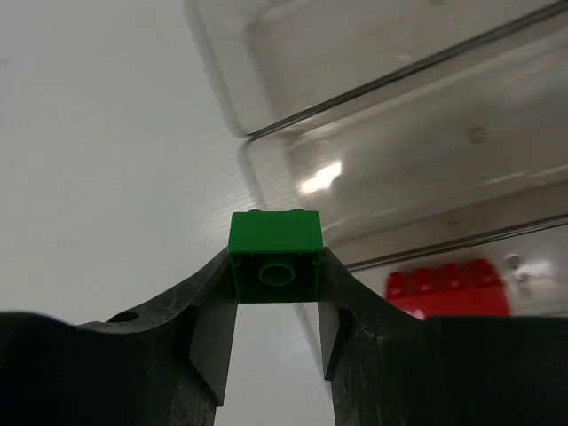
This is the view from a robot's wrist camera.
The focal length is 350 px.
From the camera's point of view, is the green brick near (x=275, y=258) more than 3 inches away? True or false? True
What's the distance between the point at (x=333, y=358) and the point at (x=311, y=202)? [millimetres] 147 millimetres
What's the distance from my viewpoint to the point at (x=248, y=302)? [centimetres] 14.5 centimetres
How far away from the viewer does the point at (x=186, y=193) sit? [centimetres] 25.8 centimetres
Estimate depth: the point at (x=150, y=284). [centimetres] 28.9 centimetres
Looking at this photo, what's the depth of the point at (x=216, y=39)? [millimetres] 224 millimetres
